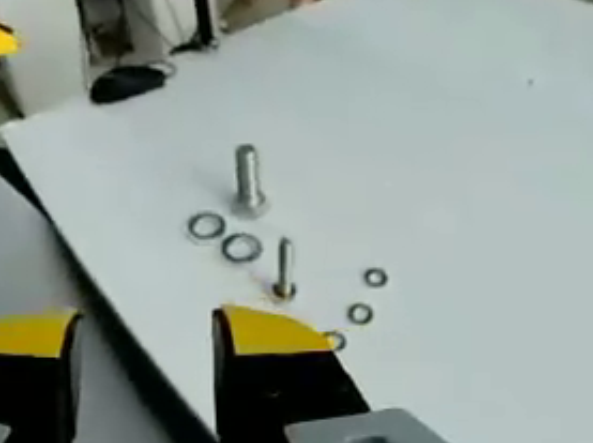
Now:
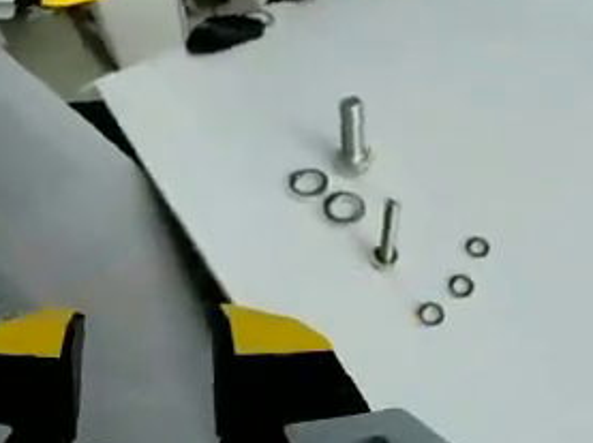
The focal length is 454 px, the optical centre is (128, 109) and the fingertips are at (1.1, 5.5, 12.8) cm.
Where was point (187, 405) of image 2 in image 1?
out of view
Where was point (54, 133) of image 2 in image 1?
out of view
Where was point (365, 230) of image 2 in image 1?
[261, 268]
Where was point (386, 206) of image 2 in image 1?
[280, 245]
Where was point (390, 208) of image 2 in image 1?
[284, 247]
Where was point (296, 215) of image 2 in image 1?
[195, 256]
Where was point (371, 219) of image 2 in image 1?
[267, 258]
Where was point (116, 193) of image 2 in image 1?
[22, 240]
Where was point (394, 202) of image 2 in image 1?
[288, 241]
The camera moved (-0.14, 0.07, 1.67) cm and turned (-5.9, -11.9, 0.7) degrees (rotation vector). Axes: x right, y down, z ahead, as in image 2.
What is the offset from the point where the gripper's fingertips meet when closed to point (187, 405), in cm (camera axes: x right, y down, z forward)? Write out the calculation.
In image 1: out of view, so can't triangulate
Depth ≈ 22.3 cm
Right of the camera ≈ 3.5 cm
Down from the camera ≈ 17.4 cm
From the fingertips = (right, down, depth) - fingertips = (3.5, 17.4, 22.3) - (1.1, 5.5, 12.8) = (2.4, 11.9, 9.5) cm
Between the fingers? no
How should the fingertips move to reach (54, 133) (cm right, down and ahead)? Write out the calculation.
In image 1: out of view, so can't triangulate
Depth ≈ 36.0 cm
Right of the camera = (x - centre x) × depth / focal length = (54 - 128) × 36.0 / 454 = -5.9 cm
Down from the camera = (y - centre y) × depth / focal length = (133 - 109) × 36.0 / 454 = 1.9 cm
From the fingertips = (right, down, depth) - fingertips = (-5.9, 1.9, 36.0) - (1.1, 5.5, 12.8) = (-7.0, -3.6, 23.2) cm
Between the fingers? no
